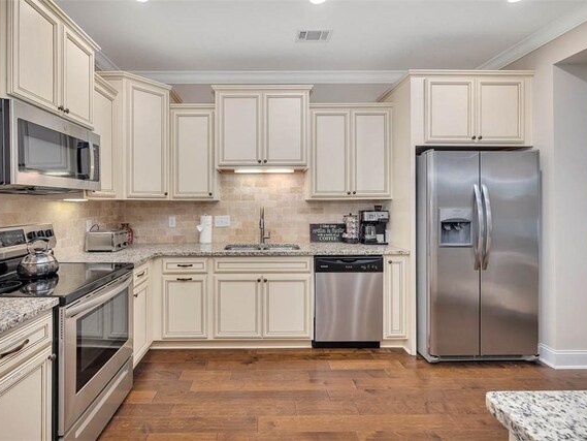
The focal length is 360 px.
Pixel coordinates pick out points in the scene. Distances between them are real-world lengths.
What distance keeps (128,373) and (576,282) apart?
11.6 ft

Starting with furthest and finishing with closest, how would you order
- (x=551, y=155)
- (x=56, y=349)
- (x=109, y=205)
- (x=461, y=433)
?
(x=109, y=205), (x=551, y=155), (x=461, y=433), (x=56, y=349)

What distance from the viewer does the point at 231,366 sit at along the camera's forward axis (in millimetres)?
2991

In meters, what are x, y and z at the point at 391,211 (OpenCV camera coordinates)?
(1.01, -0.10, 3.76)

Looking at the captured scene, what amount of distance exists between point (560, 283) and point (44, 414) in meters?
3.60

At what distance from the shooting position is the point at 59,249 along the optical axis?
8.76 feet

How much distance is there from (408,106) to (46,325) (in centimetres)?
311

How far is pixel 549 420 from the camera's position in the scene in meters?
0.68

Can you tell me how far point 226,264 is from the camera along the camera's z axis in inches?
129

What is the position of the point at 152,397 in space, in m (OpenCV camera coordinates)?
(-0.98, 1.22, 2.47)

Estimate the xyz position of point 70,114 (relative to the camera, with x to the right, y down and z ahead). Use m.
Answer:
(-1.35, -0.64, 2.16)

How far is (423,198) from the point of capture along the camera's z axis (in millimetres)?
3133

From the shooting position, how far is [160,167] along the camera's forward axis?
3.43 metres

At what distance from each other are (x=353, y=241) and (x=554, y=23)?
246 cm

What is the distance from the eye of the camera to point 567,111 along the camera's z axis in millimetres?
3020

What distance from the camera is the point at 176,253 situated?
3217 millimetres

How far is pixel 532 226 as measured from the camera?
305 cm

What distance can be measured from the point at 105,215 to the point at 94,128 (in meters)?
1.11

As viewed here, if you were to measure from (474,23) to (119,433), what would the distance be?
3.83 meters

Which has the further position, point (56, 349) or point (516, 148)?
point (516, 148)

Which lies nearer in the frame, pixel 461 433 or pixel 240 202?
pixel 461 433

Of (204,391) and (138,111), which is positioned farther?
(138,111)

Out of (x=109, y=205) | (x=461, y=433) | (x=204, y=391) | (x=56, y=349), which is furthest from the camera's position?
(x=109, y=205)
